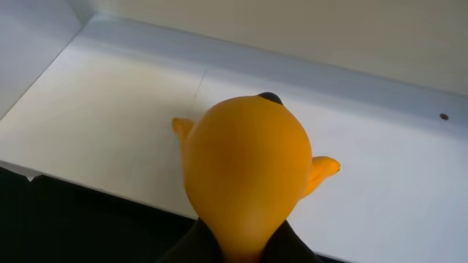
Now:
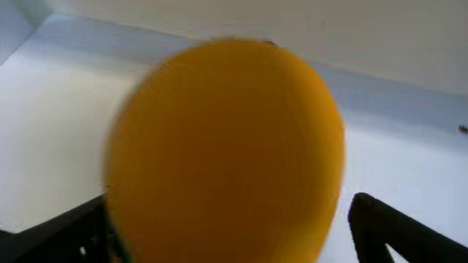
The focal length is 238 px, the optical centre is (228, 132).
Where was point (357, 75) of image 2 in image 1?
[357, 72]
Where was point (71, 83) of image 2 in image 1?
[117, 72]
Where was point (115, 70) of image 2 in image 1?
[154, 63]
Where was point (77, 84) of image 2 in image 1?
[122, 73]
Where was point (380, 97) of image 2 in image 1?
[375, 90]
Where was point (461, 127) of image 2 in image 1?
[442, 115]
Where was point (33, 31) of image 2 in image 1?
[81, 28]
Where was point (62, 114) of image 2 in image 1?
[113, 97]
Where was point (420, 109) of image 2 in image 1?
[408, 100]
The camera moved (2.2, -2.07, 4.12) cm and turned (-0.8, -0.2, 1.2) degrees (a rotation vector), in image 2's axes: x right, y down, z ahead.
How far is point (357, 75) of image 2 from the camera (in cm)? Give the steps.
In image 1: (357, 72)
Lens distortion: small
With the camera's turn undone = (357, 72) rotated by (0.8, 0.2, -1.2) degrees = (357, 66)
Disparity in y = 66 - 75 = -9 px, too small to triangulate
Depth ≈ 22.6 cm
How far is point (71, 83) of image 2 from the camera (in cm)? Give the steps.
In image 1: (117, 72)
Lens distortion: small
With the camera's turn undone = (117, 72) rotated by (0.8, 0.2, -1.2) degrees = (116, 71)
Disparity in x = 116 - 71 = 45 px
Pixels from centre = 116 - 228 = -112 px
Depth = (focal length * move right - pixels from centre * move ahead) / disparity = (238 * 2.2 - (-112) * 4.12) / 45 = (523.6 - (-461.44)) / 45 = 985.04 / 45 = 21.9 cm
